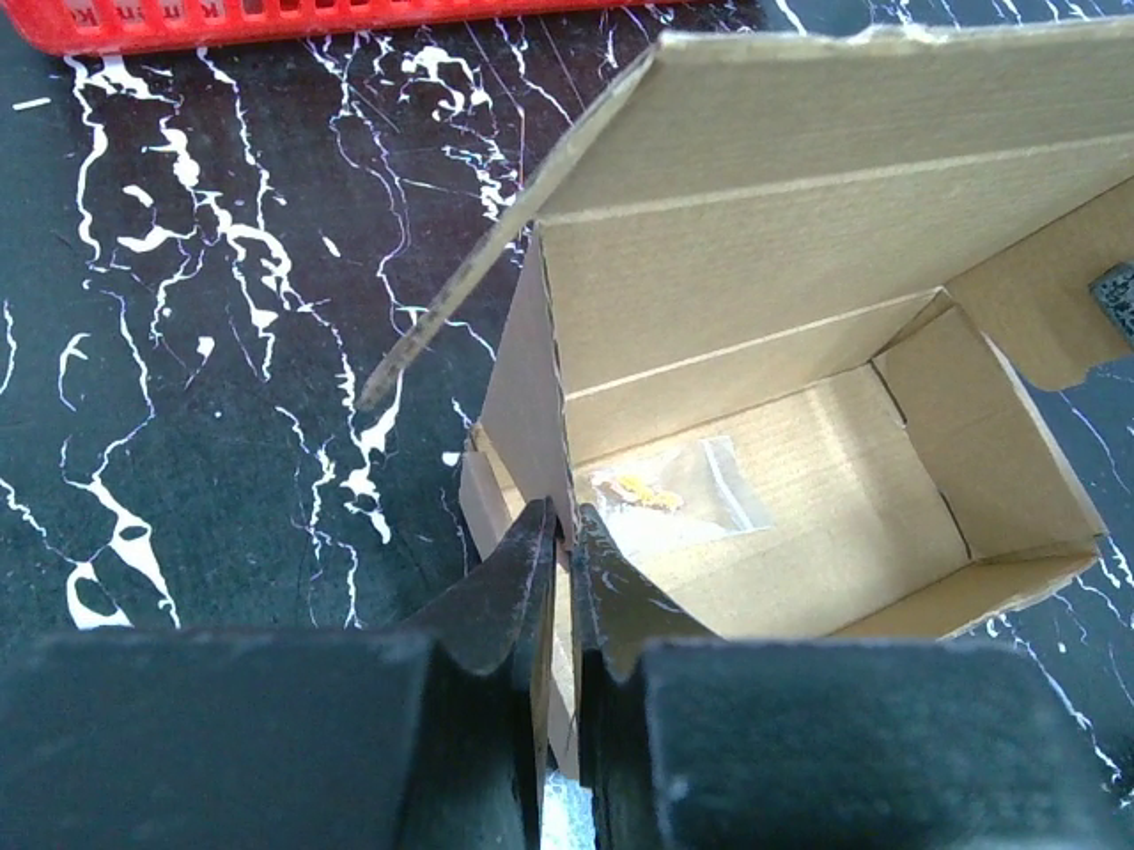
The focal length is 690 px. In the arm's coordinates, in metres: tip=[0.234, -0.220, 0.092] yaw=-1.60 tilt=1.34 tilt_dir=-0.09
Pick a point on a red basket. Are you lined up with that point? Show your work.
Red basket: at (61, 27)
Where the gripper would land if lowered straight down: (560, 521)
Offset right in the image ~ -0.171 m
Offset up in the image ~ 0.186 m
Image right, in the arm's axes = (cos(yaw), sin(yaw)) = (cos(-1.60), sin(-1.60)) = (-0.029, -1.000)
Image up, in the arm's axes = (-sin(yaw), cos(yaw)) = (1.000, -0.029)
Move = offset right * image right + offset up * image up = -0.171 * (-0.029, -1.000) + 0.186 * (1.000, -0.029) = (0.191, 0.166) m
Goal = tip + move = (0.234, -0.220) + (0.191, 0.166) = (0.425, -0.054) m
Distance to move = sqrt(0.191**2 + 0.166**2) = 0.253 m
Lined up (within 0.02 m)? 0.253 >= 0.02, so no
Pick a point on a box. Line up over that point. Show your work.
Box: at (801, 248)
Where the gripper would land if lowered straight down: (560, 521)
Offset right in the image ~ 0.043 m
Offset up in the image ~ 0.051 m
Image right, in the arm's axes = (cos(yaw), sin(yaw)) = (cos(-1.60), sin(-1.60)) = (-0.029, -1.000)
Image up, in the arm's axes = (-sin(yaw), cos(yaw)) = (1.000, -0.029)
Move = offset right * image right + offset up * image up = 0.043 * (-0.029, -1.000) + 0.051 * (1.000, -0.029) = (0.050, -0.044) m
Goal = tip + move = (0.234, -0.220) + (0.050, -0.044) = (0.284, -0.264) m
Distance to move = sqrt(0.050**2 + (-0.044)**2) = 0.067 m
Already lined up (within 0.02 m)? 0.067 >= 0.02, so no
